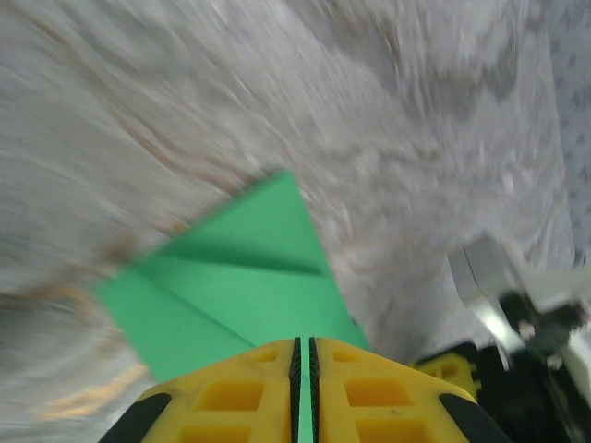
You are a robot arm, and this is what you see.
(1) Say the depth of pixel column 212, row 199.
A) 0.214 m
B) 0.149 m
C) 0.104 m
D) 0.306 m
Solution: B) 0.149 m
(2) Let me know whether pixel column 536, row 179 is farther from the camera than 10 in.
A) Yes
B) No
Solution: A) Yes
